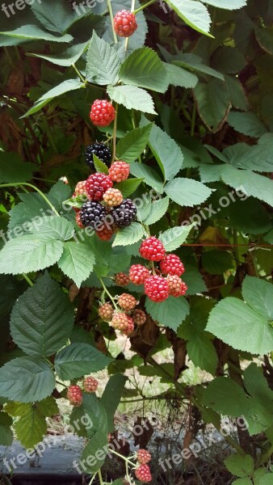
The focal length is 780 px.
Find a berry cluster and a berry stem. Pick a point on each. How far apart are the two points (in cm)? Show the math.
Berry cluster: at (77, 390), depth ≈ 65.1 cm
Berry stem: at (108, 293), depth ≈ 60.0 cm
Offset across the image ≈ 8.9 cm
Depth offset = 65.1 - 60.0 = 5.1 cm
Total distance = √(offset across the image² + depth offset²) = √(8.9² + 5.1²) = 10.3 cm
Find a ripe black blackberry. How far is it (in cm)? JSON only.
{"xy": [124, 212], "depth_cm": 56.5}
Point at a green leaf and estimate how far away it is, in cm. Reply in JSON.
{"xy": [42, 318], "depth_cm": 67.3}
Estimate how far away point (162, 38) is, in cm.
80.3
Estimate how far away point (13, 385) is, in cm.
64.5
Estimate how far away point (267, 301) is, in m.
0.71
